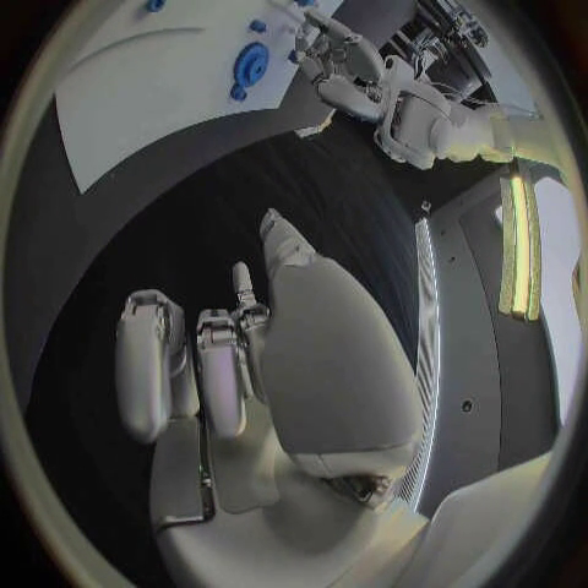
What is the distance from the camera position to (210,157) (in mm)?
262

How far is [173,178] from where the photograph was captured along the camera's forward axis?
0.701ft

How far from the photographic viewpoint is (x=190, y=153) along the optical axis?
0.209 m

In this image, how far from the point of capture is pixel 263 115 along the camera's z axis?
28.7 cm

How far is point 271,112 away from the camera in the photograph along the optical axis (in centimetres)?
29.4

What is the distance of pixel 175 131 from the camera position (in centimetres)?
15.1
